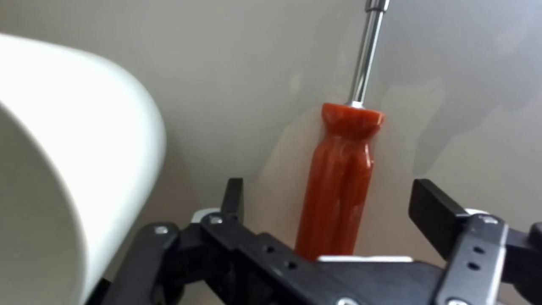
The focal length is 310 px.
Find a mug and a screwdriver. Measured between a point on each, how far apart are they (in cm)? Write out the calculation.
Mug: pixel (97, 123), depth ≈ 8.1 cm
Screwdriver: pixel (339, 182), depth ≈ 14.0 cm
Difference in the image plane ≈ 7.8 cm
Depth difference = 14.0 − 8.1 = 5.9 cm
Total distance = √(difference in the image plane² + depth difference²) = √(7.8² + 5.9²) = 9.8 cm
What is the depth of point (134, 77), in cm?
14.8
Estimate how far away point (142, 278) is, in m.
0.085
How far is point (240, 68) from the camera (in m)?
0.154
